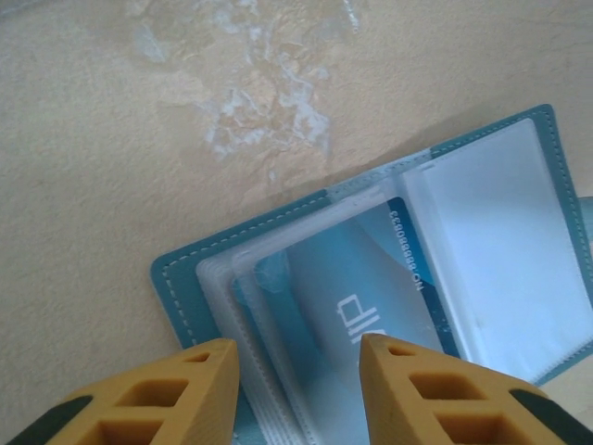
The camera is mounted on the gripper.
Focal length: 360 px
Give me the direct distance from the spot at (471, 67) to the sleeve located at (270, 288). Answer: 12.5 cm
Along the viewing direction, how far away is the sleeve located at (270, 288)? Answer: 10.0 cm
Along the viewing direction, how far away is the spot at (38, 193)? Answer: 9.2 cm
